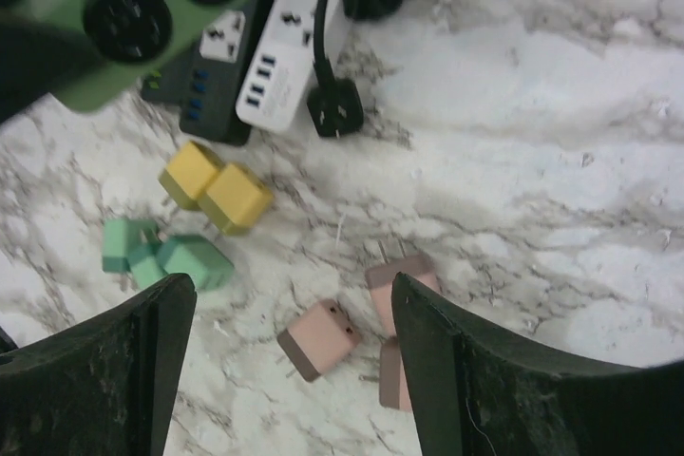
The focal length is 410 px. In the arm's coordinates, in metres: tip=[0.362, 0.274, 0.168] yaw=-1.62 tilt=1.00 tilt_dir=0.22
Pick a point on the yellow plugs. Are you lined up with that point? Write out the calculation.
Yellow plugs: pixel (214, 185)
Where the gripper would land if it went straight down: (375, 272)
Offset right in the image ≈ -0.123 m
Offset up in the image ≈ 0.066 m
Image right, in the arm's axes = (cos(yaw), sin(yaw)) = (cos(-1.62), sin(-1.62)) = (-0.049, -0.999)
Image up, in the arm's axes = (-sin(yaw), cos(yaw)) = (0.999, -0.049)
Move = offset right * image right + offset up * image up = -0.123 * (-0.049, -0.999) + 0.066 * (0.999, -0.049) = (0.072, 0.120) m
Goal = tip + move = (0.362, 0.274) + (0.072, 0.120) = (0.434, 0.394) m
Distance to move = sqrt(0.072^2 + 0.120^2) = 0.140 m
Lined up (within 0.02 m)? 0.140 >= 0.02, so no
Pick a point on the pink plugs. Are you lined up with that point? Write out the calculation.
Pink plugs: pixel (318, 338)
Where the gripper would land if it went straight down: (375, 272)
Offset right in the image ≈ -0.041 m
Offset up in the image ≈ -0.045 m
Image right, in the arm's axes = (cos(yaw), sin(yaw)) = (cos(-1.62), sin(-1.62)) = (-0.049, -0.999)
Image up, in the arm's axes = (-sin(yaw), cos(yaw)) = (0.999, -0.049)
Move = offset right * image right + offset up * image up = -0.041 * (-0.049, -0.999) + (-0.045) * (0.999, -0.049) = (-0.043, 0.043) m
Goal = tip + move = (0.362, 0.274) + (-0.043, 0.043) = (0.319, 0.317) m
Distance to move = sqrt((-0.043)^2 + 0.043^2) = 0.061 m
Lined up (within 0.02 m)? 0.061 >= 0.02, so no
